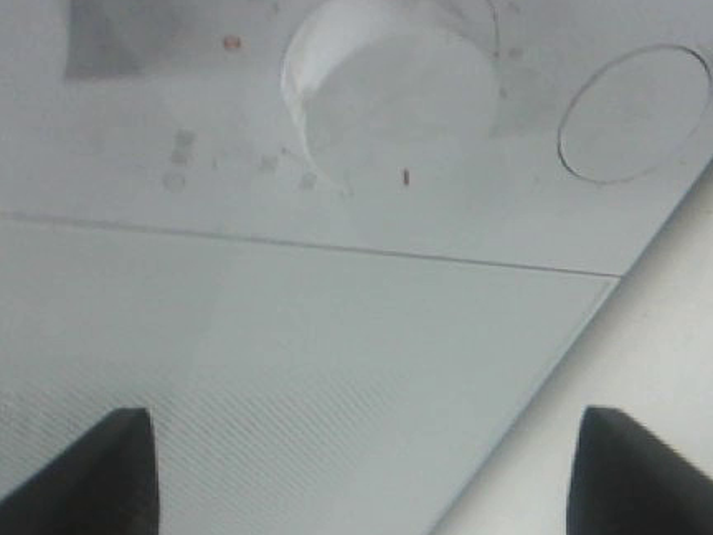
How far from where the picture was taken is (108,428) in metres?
0.107

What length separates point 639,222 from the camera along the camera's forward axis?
20.6 cm

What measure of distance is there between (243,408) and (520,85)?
0.370ft

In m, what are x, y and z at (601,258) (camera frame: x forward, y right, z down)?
(0.213, 0.063, -0.002)

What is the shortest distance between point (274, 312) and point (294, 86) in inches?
2.68

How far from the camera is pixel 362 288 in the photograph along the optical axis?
0.199 m

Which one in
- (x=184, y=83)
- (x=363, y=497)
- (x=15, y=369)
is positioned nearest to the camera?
(x=184, y=83)

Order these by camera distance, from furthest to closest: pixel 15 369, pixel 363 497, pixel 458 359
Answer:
pixel 363 497
pixel 458 359
pixel 15 369

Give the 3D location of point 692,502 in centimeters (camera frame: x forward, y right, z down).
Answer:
(9.2, 3.7, 2.6)

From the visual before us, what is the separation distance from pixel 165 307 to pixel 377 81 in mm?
79

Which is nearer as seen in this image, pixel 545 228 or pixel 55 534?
pixel 55 534

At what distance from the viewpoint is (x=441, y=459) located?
0.266 meters

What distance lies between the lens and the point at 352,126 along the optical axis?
144 millimetres

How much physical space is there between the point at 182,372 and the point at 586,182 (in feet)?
0.355

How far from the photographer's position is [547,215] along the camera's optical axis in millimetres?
196

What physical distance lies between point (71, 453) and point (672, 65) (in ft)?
0.462

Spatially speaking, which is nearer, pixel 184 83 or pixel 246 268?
pixel 184 83

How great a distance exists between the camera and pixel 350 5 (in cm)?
14.1

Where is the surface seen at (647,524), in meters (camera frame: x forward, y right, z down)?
(0.096, 0.033, 0.029)

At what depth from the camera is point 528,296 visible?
0.217 metres

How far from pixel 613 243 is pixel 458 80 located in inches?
3.40

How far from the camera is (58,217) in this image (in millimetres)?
163

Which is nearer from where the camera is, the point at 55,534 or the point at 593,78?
the point at 55,534
